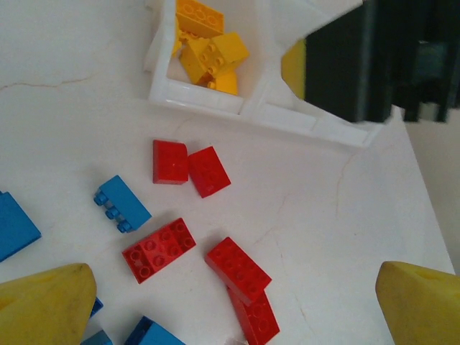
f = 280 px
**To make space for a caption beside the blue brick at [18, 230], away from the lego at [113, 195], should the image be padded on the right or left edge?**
left

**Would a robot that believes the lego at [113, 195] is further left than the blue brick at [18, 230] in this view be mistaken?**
yes

